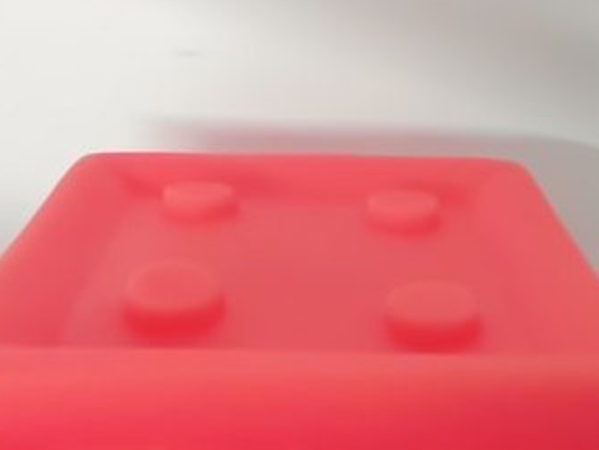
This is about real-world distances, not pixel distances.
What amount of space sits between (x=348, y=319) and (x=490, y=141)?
6.1 cm

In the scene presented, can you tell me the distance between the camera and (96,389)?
0.066 m

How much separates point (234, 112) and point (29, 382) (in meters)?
0.067

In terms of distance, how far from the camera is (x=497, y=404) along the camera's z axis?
6.7 cm

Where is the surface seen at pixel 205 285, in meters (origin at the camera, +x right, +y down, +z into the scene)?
(-0.008, 0.005, 0.075)

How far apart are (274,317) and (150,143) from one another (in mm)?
60

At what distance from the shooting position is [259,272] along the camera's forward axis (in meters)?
0.082

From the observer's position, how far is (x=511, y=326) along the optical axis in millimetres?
74

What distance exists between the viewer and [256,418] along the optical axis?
67 millimetres

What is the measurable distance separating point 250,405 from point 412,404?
0.012 meters

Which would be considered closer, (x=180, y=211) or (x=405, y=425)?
(x=405, y=425)

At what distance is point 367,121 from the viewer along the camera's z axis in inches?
4.99

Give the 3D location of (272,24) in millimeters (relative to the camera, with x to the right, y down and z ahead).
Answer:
(-4, -27, 122)

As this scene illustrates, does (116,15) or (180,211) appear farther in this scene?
(116,15)

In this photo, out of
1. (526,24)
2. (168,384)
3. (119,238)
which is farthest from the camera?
(526,24)

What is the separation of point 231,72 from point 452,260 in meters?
0.052

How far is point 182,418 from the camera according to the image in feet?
0.218

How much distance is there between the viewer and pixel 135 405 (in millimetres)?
66

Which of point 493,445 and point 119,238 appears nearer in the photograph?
point 493,445

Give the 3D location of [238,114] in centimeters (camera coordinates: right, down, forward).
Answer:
(-0.9, -1.5, 12.7)

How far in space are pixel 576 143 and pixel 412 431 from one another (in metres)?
0.073

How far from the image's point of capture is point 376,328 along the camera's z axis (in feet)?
0.240

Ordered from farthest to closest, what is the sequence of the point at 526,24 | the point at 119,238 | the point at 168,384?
the point at 526,24, the point at 119,238, the point at 168,384
